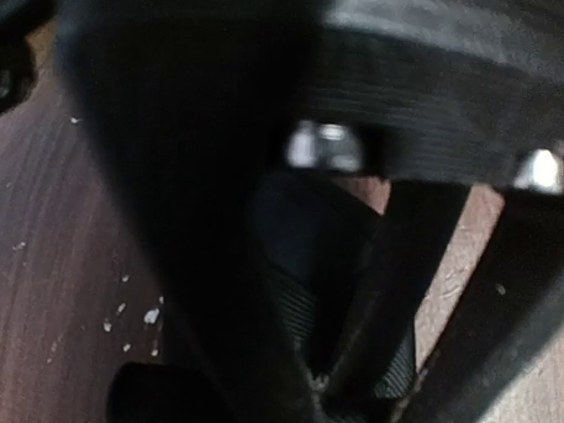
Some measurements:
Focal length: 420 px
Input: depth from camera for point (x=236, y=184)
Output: Around 3 centimetres.
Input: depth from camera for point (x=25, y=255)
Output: Around 14 centimetres.
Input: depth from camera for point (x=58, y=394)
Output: Around 11 centimetres.
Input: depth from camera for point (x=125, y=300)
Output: Around 12 centimetres.
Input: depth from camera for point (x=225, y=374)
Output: Around 4 centimetres.
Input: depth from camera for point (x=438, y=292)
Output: Around 11 centimetres.
